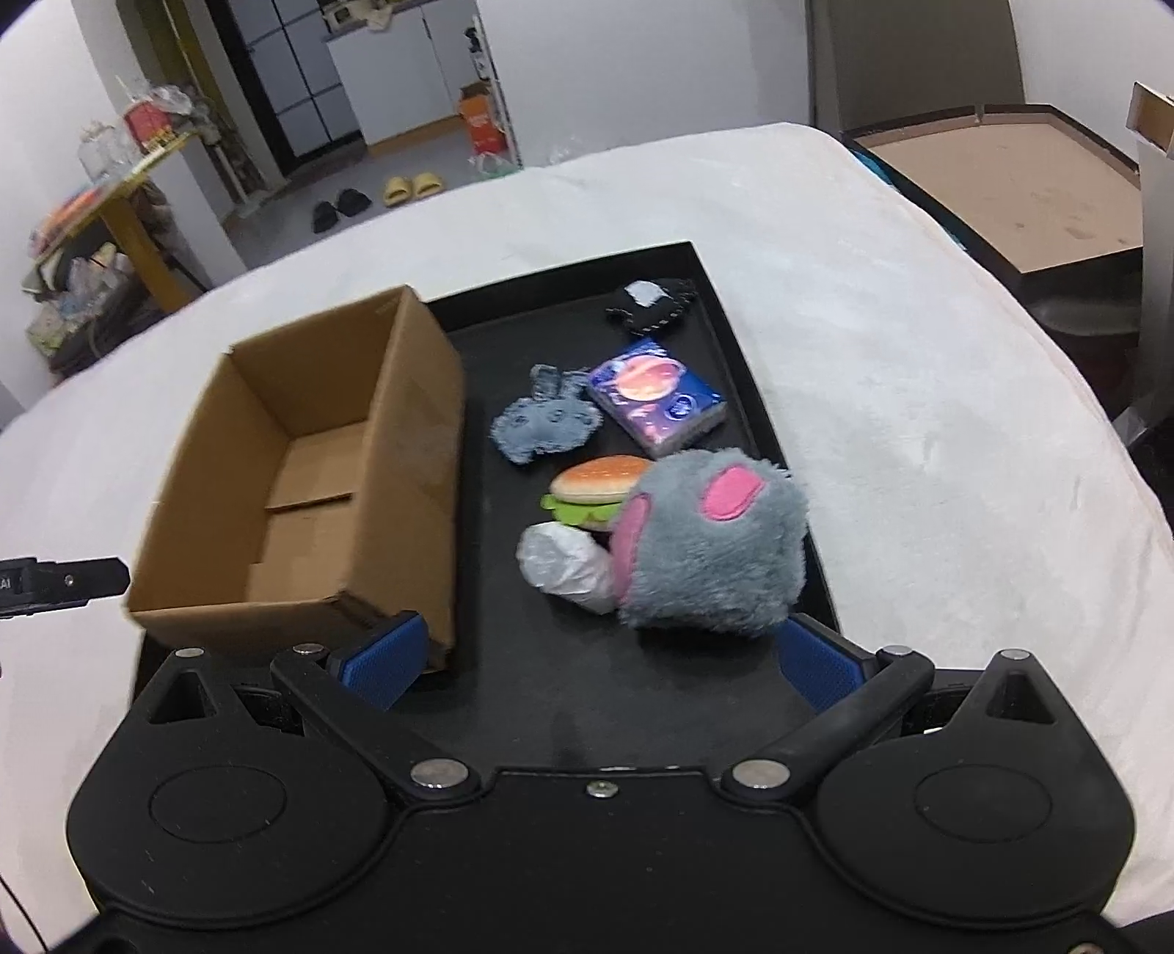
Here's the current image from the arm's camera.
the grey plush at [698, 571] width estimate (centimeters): 5.8
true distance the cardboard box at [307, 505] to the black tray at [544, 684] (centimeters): 19.0
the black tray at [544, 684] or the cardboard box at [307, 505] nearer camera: black tray
